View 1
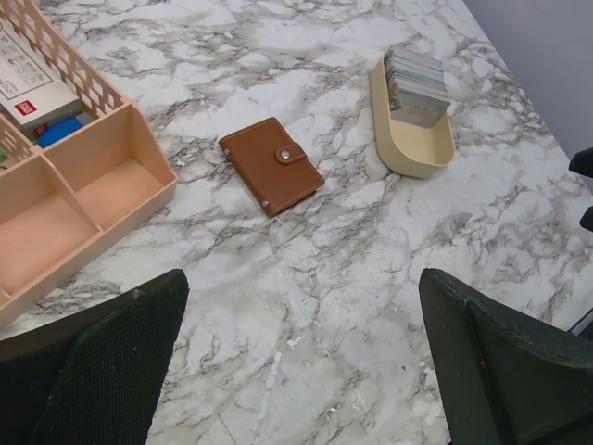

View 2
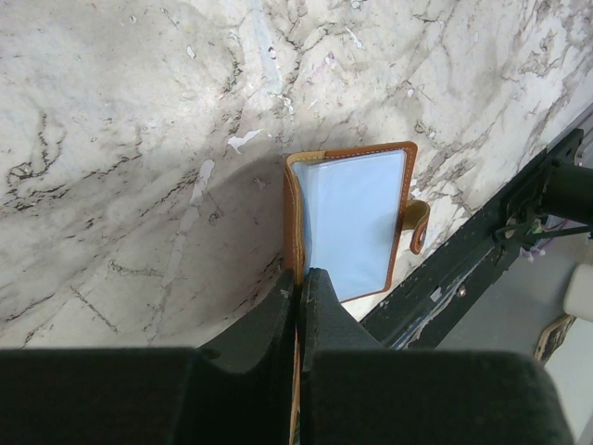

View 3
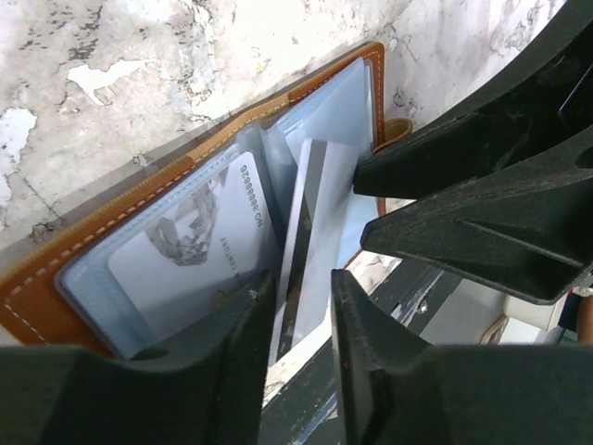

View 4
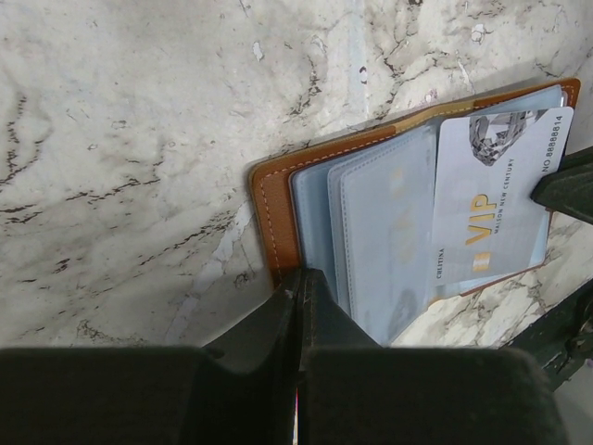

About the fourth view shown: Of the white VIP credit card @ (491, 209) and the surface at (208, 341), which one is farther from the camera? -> The white VIP credit card @ (491, 209).
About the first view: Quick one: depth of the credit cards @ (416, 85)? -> Approximately 52.8 cm.
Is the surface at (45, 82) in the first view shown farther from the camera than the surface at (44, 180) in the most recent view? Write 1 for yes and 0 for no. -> 1
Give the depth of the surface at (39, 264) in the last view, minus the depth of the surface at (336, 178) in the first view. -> -39.3 cm.
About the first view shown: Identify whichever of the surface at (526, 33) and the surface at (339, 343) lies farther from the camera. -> The surface at (526, 33).
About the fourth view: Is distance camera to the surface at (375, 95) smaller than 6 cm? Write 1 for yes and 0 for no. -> 0
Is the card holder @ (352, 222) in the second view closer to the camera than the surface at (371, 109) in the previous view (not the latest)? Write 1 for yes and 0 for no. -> 0
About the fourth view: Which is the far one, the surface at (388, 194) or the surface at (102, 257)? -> The surface at (388, 194).
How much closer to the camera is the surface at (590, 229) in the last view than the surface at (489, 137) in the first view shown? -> 34.3 cm.
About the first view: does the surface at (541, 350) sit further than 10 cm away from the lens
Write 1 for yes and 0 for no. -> 0
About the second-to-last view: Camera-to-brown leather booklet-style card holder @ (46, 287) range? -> Approximately 9.9 cm.
